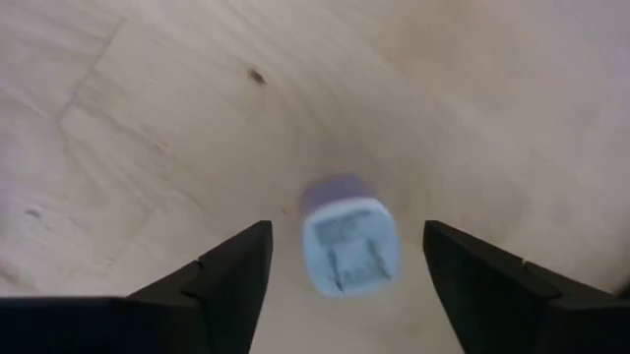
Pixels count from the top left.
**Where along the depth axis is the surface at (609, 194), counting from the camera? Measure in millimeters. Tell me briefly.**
Measured from the camera, the surface at (609, 194) is 144 mm away.

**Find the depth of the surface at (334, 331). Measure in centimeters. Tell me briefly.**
Along the camera's viewing axis, the surface at (334, 331) is 15.3 cm out.

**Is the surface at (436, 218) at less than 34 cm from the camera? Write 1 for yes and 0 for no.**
1

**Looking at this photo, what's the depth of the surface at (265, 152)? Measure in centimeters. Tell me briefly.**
The range from the camera to the surface at (265, 152) is 12.4 cm.

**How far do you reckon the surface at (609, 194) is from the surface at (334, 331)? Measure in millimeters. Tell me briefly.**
The distance of the surface at (609, 194) from the surface at (334, 331) is about 143 mm.

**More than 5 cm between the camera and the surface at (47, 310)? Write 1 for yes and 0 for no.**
0

